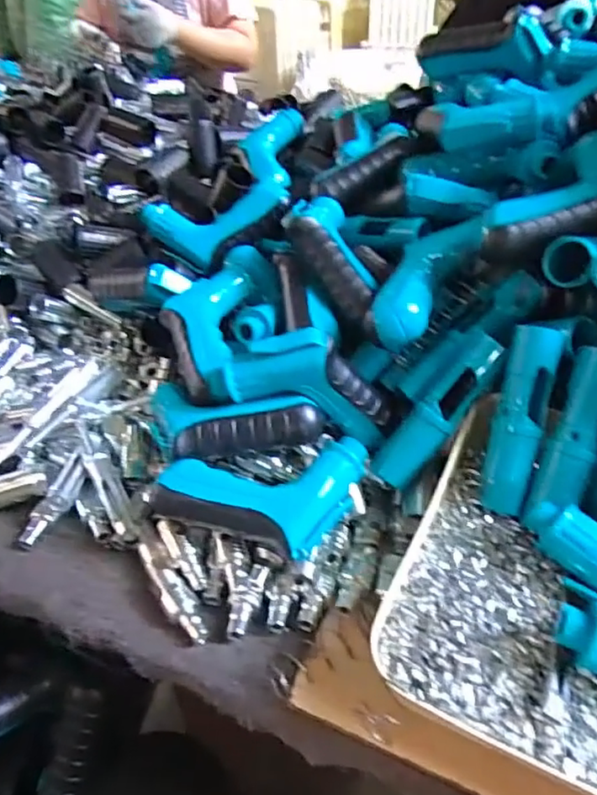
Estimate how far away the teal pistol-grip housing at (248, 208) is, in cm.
61.6
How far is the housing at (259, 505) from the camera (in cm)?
39.8
